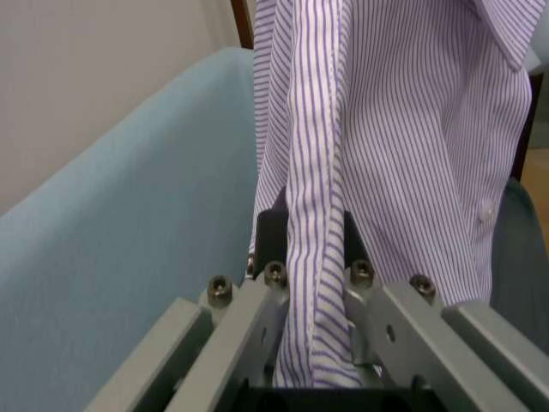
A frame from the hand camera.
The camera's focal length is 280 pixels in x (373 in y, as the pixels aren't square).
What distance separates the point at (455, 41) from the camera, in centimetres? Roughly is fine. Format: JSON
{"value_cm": 16}
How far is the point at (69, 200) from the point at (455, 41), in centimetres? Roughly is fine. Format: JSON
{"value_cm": 51}
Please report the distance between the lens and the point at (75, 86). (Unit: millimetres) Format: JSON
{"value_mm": 557}
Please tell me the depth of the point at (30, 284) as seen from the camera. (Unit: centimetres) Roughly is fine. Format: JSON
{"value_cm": 38}
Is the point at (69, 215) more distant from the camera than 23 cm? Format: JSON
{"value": true}
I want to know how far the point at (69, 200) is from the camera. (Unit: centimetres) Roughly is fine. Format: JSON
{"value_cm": 43}
